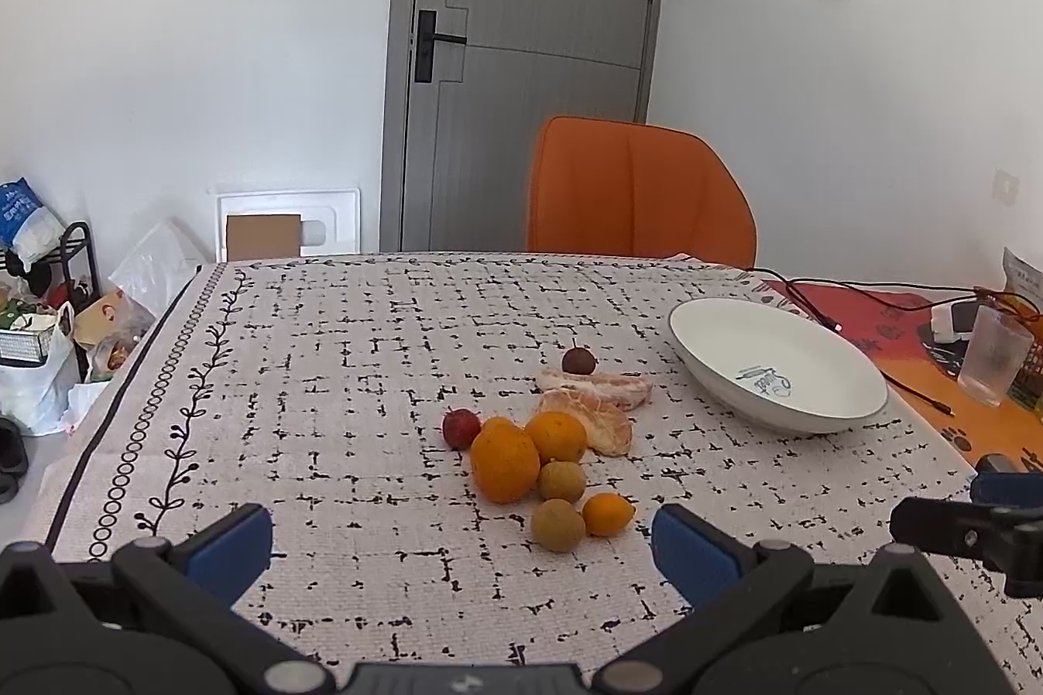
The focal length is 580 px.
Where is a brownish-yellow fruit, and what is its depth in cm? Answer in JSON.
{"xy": [558, 527], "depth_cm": 28.3}
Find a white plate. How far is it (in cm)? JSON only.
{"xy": [778, 367], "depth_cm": 48.1}
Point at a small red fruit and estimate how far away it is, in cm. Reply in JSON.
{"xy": [460, 426], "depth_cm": 35.4}
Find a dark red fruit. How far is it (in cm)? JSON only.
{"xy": [580, 360], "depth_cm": 43.7}
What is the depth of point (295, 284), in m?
0.565
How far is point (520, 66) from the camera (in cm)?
166.4
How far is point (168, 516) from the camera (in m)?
0.281
